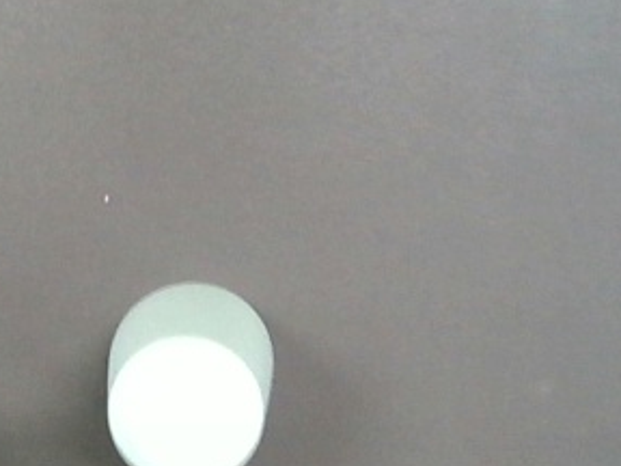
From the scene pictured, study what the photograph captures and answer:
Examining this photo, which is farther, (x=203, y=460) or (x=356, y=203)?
(x=356, y=203)

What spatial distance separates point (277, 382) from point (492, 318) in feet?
0.332

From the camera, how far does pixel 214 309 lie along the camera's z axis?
1.118 feet

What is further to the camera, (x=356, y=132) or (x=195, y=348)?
(x=356, y=132)

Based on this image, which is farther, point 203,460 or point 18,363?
point 18,363

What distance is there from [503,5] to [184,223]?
166 millimetres

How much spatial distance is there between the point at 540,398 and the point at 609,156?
0.111m

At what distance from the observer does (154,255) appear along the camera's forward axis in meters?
0.370

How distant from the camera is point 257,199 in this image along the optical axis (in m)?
0.374

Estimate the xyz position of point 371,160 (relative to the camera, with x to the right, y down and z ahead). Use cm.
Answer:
(2.6, -3.1, 38.0)

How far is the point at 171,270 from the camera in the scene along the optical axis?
371 millimetres

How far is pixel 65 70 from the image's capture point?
0.361m

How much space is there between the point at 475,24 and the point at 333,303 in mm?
135

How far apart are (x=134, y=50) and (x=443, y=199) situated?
0.494 feet

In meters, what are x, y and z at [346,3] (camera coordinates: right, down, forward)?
(0.014, -0.098, 0.375)

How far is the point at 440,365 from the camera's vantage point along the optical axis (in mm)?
388

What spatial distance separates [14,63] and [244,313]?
0.149 m

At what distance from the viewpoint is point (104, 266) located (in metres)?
0.367

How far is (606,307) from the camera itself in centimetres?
39.6

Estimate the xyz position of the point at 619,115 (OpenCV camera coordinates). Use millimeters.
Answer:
(133, -50, 393)

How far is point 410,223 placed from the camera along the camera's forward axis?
0.383 metres

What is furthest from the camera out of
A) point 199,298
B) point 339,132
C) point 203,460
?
point 339,132

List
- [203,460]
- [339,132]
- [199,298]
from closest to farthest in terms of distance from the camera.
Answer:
[203,460] < [199,298] < [339,132]
